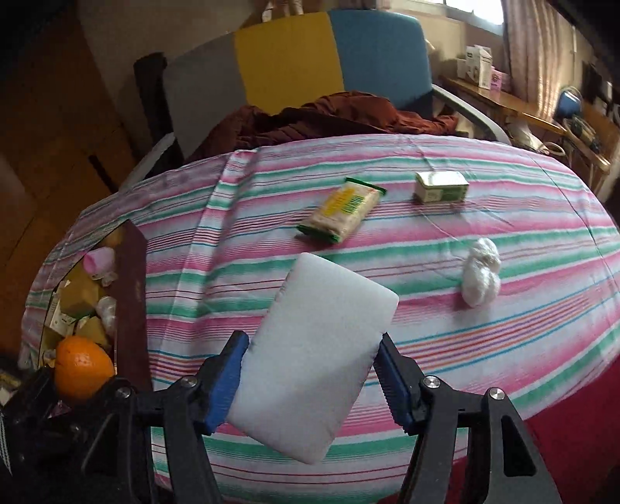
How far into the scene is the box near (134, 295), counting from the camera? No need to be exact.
23 cm
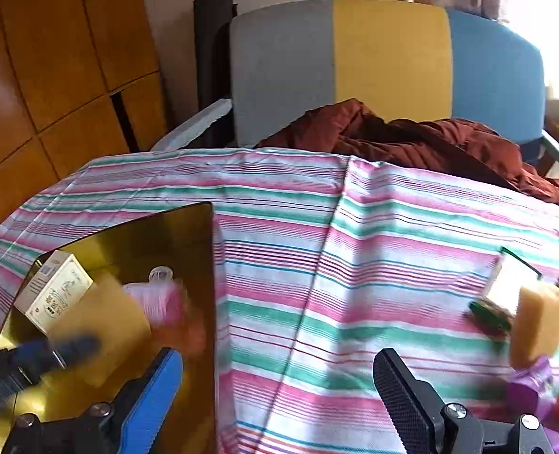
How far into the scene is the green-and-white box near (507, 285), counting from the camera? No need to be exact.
21 cm
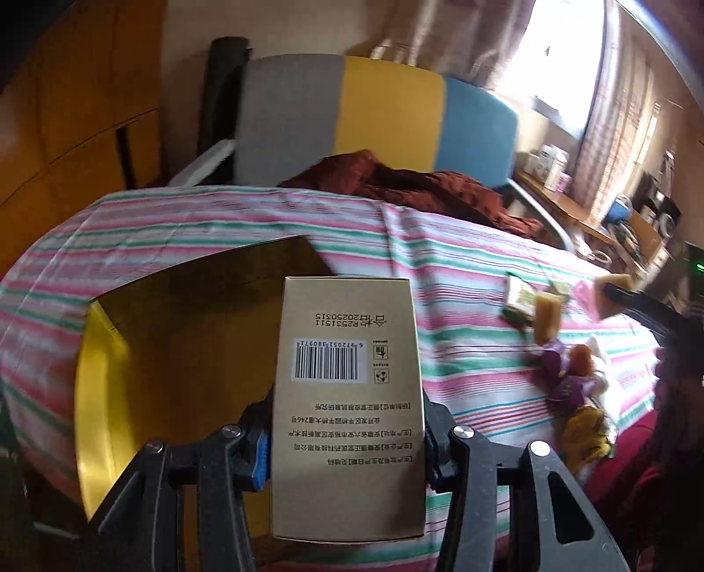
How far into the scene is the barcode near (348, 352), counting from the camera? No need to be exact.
9 cm
